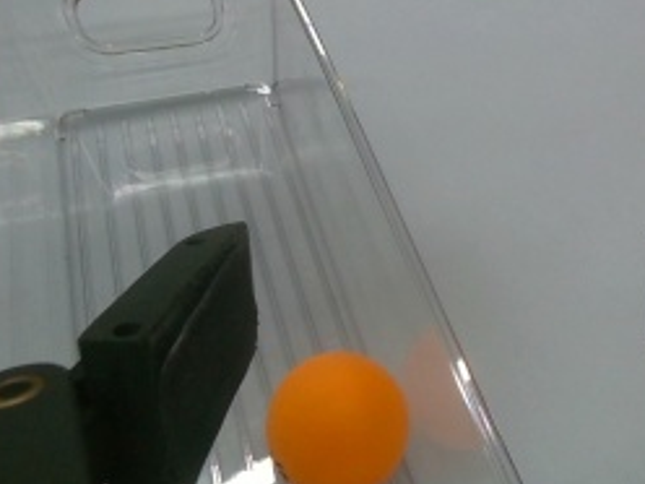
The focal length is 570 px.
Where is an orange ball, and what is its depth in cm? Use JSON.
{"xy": [339, 415], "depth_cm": 14.7}
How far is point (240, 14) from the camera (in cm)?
23.0
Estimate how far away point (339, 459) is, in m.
0.146
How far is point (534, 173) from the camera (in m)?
0.259
